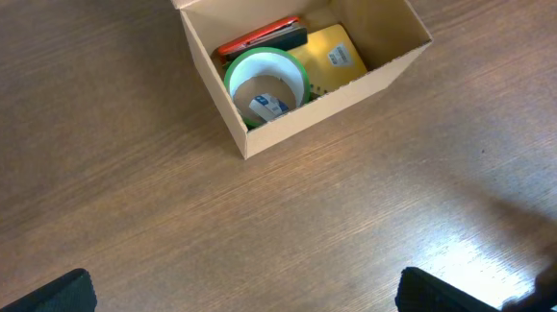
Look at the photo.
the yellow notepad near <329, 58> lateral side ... right
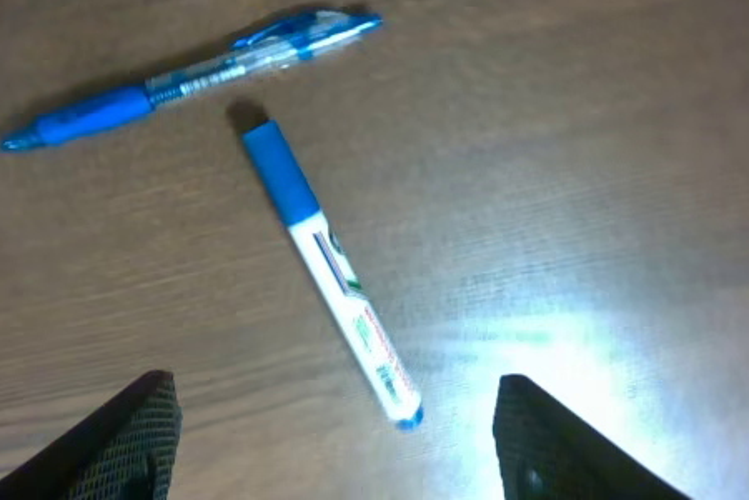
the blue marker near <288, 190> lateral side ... left
